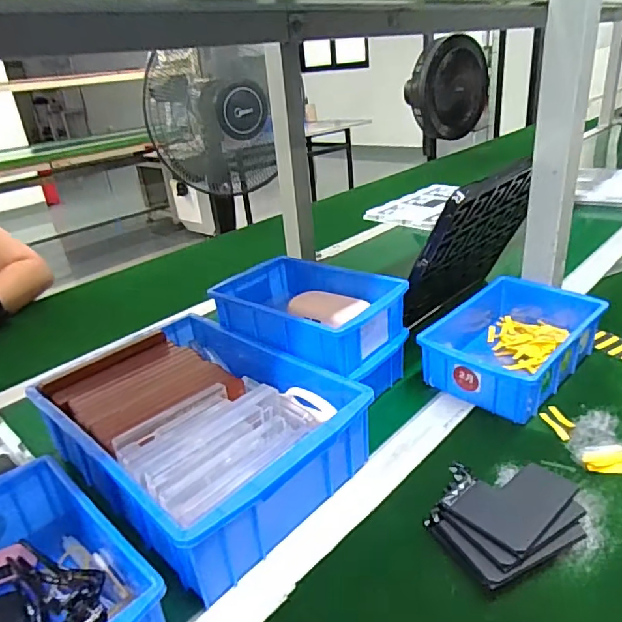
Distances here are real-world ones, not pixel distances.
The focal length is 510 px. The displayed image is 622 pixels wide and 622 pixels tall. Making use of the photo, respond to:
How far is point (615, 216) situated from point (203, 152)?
0.963 metres

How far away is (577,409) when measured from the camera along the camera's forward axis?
0.520 meters

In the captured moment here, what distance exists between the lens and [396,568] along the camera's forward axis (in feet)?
1.232

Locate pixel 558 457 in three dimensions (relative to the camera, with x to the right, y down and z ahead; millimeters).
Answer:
(227, 134, 463)

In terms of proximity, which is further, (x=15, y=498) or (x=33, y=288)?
(x=33, y=288)

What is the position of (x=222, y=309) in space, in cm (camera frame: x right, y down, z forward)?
(-10.2, -0.2, 58.0)

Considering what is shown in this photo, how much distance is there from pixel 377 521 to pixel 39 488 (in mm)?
291

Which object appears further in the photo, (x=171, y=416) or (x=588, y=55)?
(x=588, y=55)

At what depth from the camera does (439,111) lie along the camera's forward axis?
1.659 meters

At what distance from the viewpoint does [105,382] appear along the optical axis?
51.2cm

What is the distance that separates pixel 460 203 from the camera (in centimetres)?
50.1

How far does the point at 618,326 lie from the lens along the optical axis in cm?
66.1

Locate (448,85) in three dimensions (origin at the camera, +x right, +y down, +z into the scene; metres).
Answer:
(0.444, -0.731, 1.635)

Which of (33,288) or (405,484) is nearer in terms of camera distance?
(405,484)

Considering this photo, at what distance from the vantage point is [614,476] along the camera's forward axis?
0.438 meters

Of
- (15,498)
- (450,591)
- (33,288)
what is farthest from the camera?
(33,288)

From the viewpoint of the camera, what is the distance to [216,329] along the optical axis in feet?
1.949

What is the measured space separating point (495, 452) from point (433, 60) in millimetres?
1422

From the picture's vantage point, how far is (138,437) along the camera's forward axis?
415 millimetres

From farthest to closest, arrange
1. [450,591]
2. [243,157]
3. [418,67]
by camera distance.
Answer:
[243,157]
[418,67]
[450,591]

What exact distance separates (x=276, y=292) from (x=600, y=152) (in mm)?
1985

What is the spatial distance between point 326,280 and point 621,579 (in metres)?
0.394

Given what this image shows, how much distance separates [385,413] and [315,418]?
13.8 centimetres
